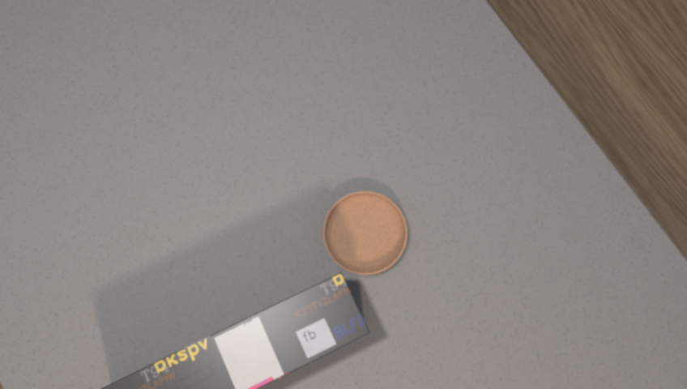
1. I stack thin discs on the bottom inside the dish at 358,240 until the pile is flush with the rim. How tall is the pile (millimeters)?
11
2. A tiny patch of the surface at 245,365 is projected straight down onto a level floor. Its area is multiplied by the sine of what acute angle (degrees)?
90
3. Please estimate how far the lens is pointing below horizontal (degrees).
77
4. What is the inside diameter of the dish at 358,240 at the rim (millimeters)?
80
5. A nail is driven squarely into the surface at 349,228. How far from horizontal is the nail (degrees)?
90
